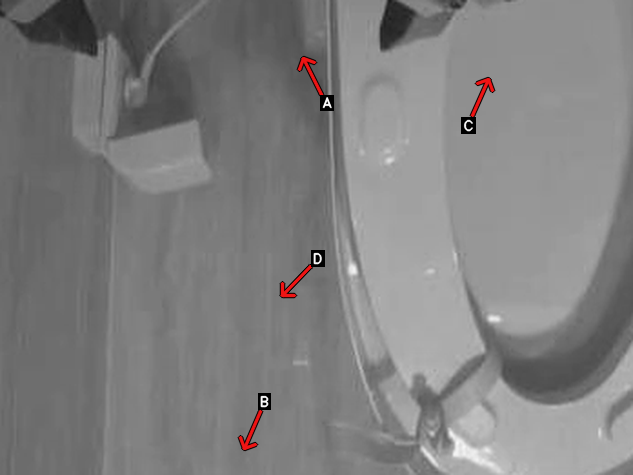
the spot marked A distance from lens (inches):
29.9
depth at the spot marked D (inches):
30.1
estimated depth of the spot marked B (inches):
30.1
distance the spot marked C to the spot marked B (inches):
18.2
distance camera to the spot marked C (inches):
20.5
